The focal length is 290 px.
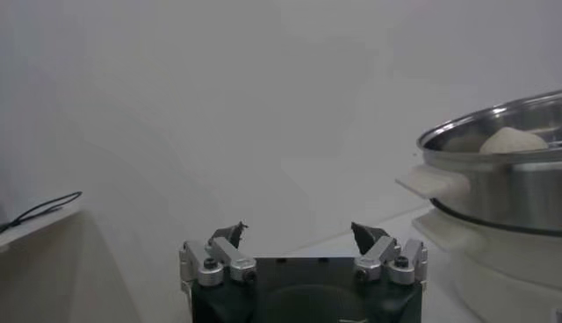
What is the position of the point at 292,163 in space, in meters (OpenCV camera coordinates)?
(0.024, 0.002, 0.672)

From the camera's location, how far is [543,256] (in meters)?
0.250

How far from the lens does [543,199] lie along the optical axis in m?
0.236

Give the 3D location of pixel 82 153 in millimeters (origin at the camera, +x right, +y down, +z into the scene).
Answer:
(-457, -22, 655)

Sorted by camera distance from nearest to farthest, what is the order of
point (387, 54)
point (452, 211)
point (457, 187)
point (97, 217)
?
point (457, 187) → point (452, 211) → point (387, 54) → point (97, 217)

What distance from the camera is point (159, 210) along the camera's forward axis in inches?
27.01

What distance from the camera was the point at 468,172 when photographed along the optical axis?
0.279 metres

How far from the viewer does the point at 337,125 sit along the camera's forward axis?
65.8 cm

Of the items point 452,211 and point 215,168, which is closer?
point 452,211

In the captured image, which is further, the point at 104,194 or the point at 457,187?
the point at 104,194

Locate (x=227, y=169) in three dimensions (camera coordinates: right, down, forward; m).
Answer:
(-0.126, 0.016, 0.670)

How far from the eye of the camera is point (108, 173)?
66.6 cm

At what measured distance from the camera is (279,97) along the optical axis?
642 millimetres

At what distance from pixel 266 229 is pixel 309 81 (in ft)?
1.185

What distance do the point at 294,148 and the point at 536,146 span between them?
423mm

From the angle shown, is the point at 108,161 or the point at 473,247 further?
the point at 108,161

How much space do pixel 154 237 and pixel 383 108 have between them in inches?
24.46

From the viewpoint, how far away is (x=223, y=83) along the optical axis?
633 millimetres

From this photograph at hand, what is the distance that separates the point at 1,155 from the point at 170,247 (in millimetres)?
435

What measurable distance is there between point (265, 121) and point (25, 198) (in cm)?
59.7

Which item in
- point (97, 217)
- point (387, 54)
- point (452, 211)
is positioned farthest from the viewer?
point (97, 217)

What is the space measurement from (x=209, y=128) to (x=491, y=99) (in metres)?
0.647

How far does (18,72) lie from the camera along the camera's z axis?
0.619 meters
